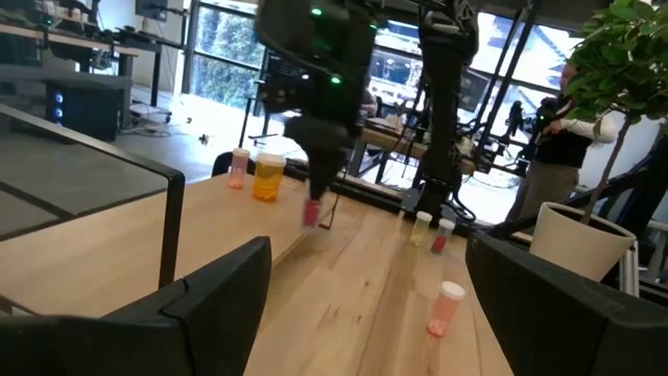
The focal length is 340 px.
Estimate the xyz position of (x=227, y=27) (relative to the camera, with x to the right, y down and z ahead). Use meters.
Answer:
(-1.252, -1.861, 3.815)

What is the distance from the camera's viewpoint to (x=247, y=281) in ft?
0.284

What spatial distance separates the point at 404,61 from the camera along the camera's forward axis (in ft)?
10.255

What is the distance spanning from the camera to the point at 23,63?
2654 mm

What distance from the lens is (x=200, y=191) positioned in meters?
0.498

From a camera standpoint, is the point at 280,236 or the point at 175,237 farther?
the point at 280,236

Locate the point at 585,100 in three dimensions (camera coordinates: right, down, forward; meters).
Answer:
(0.389, -0.143, 0.525)

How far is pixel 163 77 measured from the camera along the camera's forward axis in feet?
12.497

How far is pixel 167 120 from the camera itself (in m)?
3.717

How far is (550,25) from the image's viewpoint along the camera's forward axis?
3147 mm

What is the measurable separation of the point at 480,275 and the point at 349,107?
282 mm

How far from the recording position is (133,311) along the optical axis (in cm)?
6.1

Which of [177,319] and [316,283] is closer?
[177,319]

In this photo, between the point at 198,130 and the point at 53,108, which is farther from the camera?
the point at 198,130

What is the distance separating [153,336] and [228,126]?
400.0 centimetres

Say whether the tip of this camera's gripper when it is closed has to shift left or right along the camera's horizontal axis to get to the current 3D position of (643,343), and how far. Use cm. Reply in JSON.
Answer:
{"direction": "right", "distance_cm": 3.6}

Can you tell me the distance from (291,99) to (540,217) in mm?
487

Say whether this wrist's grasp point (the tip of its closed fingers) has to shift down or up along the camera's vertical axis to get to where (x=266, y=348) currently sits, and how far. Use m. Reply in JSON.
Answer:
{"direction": "down", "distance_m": 0.127}

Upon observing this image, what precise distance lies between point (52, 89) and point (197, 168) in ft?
4.317

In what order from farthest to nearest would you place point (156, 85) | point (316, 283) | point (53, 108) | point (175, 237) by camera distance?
point (156, 85)
point (53, 108)
point (316, 283)
point (175, 237)

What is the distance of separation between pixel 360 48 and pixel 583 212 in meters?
0.507

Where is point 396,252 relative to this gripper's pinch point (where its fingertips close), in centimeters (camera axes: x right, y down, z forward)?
(9.0, 8.4, 46.7)

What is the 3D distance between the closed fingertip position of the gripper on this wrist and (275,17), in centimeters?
25.4

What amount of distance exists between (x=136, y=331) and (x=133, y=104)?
4282 millimetres

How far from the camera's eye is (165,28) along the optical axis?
11.754 ft

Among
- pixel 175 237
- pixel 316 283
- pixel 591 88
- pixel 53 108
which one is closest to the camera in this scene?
pixel 175 237

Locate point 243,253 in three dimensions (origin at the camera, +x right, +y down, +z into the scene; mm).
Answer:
(-25, 17, 91)
